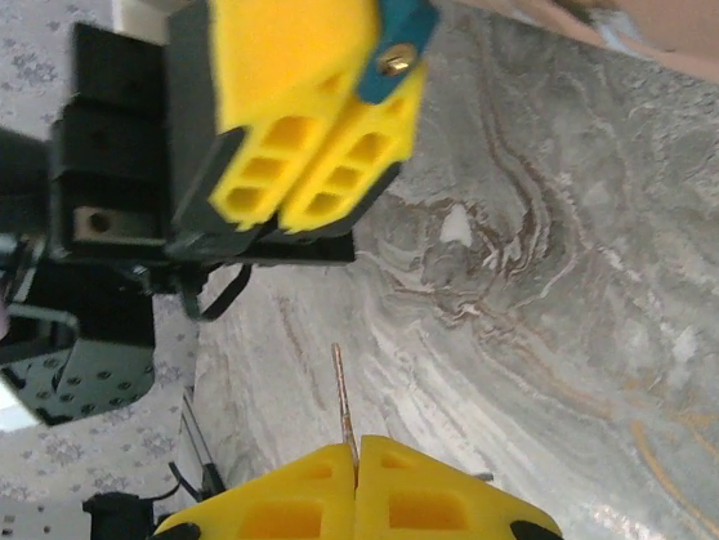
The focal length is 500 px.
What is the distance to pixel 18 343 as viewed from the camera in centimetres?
23.2

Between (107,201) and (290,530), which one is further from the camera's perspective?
(107,201)

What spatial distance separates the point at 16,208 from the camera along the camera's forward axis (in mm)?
184

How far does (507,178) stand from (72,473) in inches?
30.84

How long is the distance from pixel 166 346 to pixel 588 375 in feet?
2.32

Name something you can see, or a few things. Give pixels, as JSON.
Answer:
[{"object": "thin coppery metal blade", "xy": [343, 398]}]

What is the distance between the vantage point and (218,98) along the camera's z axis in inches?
4.29

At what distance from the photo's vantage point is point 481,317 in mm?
203

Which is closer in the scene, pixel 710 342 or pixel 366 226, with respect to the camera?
pixel 710 342

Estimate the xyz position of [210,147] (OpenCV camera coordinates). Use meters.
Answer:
(-0.034, -0.028, 0.113)

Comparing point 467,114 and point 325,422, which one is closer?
point 467,114

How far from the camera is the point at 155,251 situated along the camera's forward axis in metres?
0.16

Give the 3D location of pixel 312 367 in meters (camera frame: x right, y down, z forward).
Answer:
(-0.033, 0.068, 0.348)

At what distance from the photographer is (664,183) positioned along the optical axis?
0.14 m

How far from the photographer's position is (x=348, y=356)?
0.30m

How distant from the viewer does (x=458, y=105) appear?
0.23 metres

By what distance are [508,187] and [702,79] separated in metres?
0.07

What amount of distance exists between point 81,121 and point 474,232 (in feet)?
0.48
